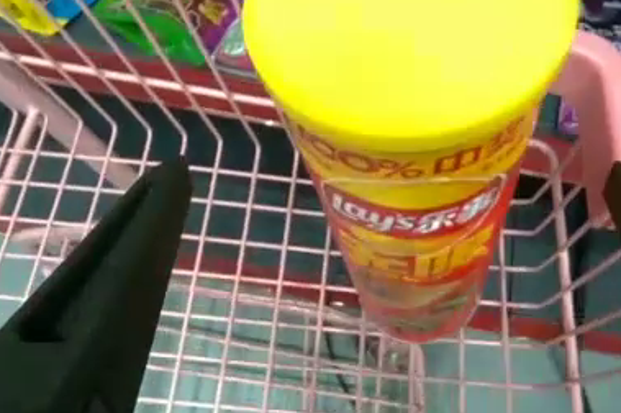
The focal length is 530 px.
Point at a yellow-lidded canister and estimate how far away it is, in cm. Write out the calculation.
Location: (412, 10)
Edge pixels: (248, 46), (525, 146)
Span in the image = √((525 - 248)² + (146 - 46)²) = 294 px
True span ≈ 6.7 cm
Depth = focal length × true span / span in the image = 530 × 6.7 / 294 = 12.1 cm
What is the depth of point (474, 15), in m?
0.109
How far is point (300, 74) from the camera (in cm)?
10.9
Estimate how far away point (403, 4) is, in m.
0.112
